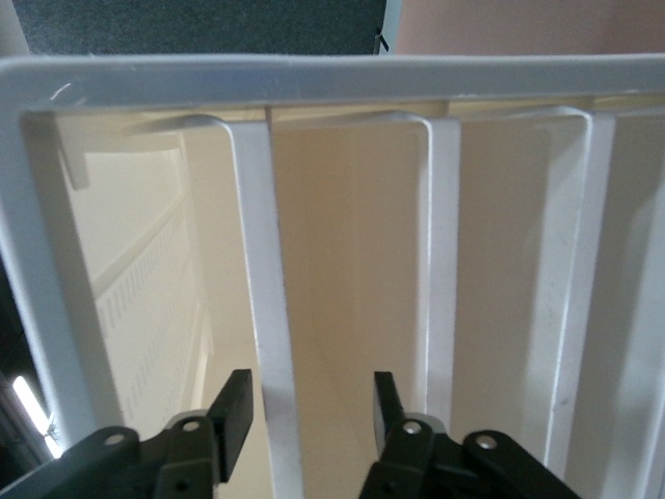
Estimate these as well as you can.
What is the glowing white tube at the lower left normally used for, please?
Lighting a room
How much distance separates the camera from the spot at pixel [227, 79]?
11.6 cm.
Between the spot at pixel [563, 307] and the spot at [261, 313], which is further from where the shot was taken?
The spot at pixel [563, 307].
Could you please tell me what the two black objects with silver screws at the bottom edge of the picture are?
They appear to be the fingers of the gripper that the camera is mounted on.
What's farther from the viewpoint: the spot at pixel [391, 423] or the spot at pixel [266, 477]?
The spot at pixel [266, 477].
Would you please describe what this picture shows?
A close view of an off-white, open structure with several parallel dividers, with black gripper fingers at the bottom and a bright light at the lower left.
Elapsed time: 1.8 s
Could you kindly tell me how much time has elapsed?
The elapsed time is 1.8 s.
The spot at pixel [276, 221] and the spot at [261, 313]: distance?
3.1 cm.
